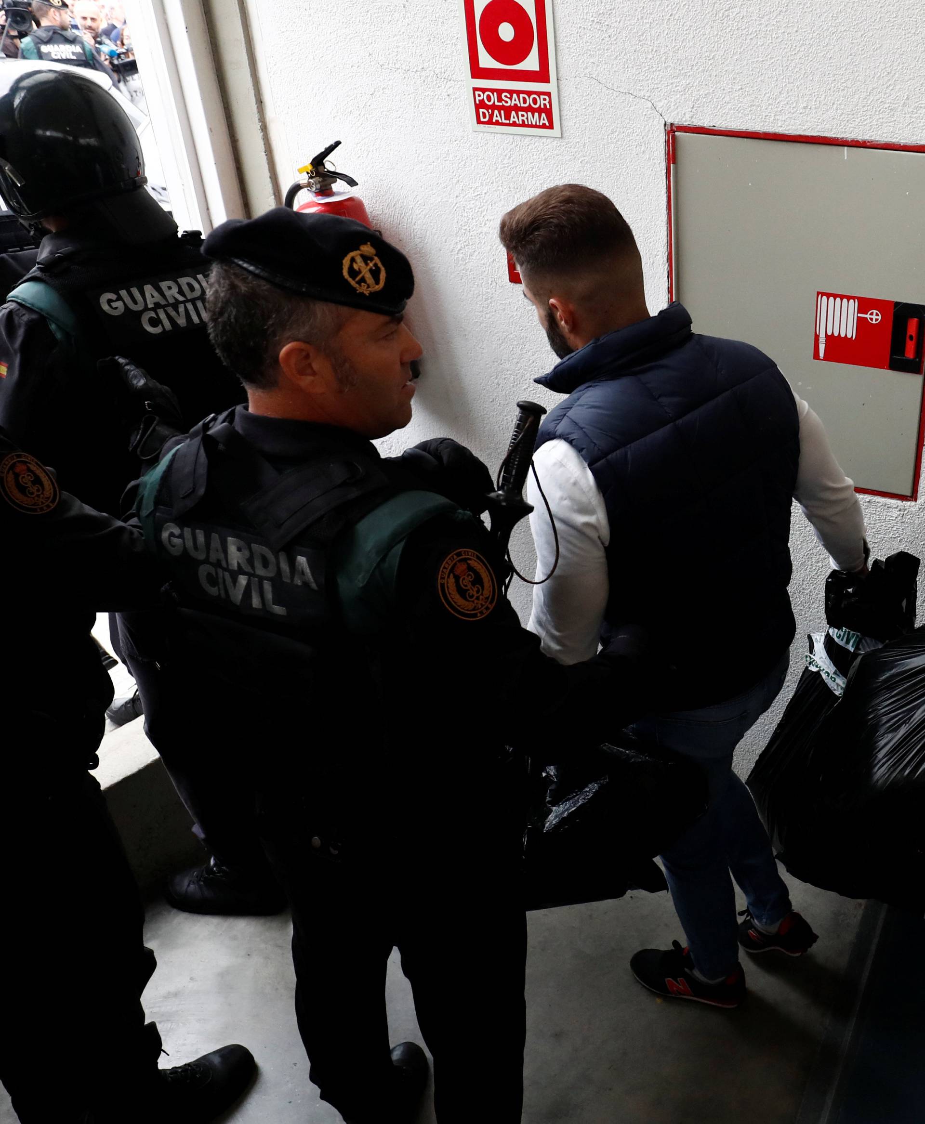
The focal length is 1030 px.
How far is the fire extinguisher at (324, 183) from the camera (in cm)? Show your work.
Endpoints: (284, 204), (364, 204)
Actual size ≈ 19.9 cm
Size in the image = 364 − 284 = 80 px
Depth = focal length × actual size ÷ size in the image = 1030 × 19.9 ÷ 80 = 256.2 cm
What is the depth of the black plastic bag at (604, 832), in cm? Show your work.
Endpoints: (529, 808), (705, 808)
Actual size ≈ 27.3 cm
Size in the image = 705 − 529 = 176 px
Depth = focal length × actual size ÷ size in the image = 1030 × 27.3 ÷ 176 = 159.8 cm
